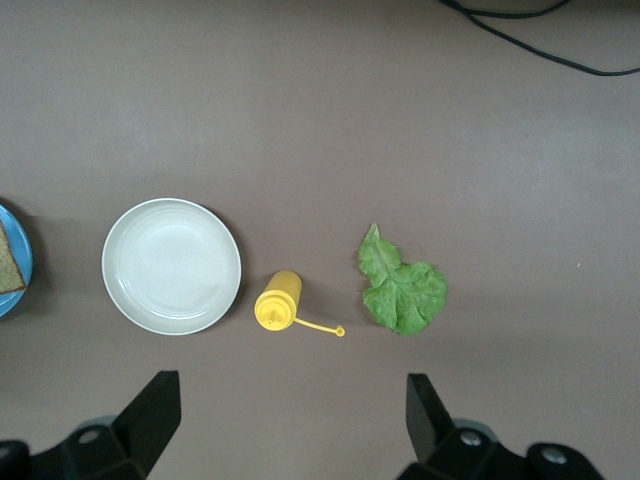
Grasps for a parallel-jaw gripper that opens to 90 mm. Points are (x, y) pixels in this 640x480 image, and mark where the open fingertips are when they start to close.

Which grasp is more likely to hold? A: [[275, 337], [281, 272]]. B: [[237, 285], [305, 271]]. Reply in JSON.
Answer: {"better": "A", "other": "slips"}

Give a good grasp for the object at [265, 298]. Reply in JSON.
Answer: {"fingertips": [[243, 305], [310, 305]]}

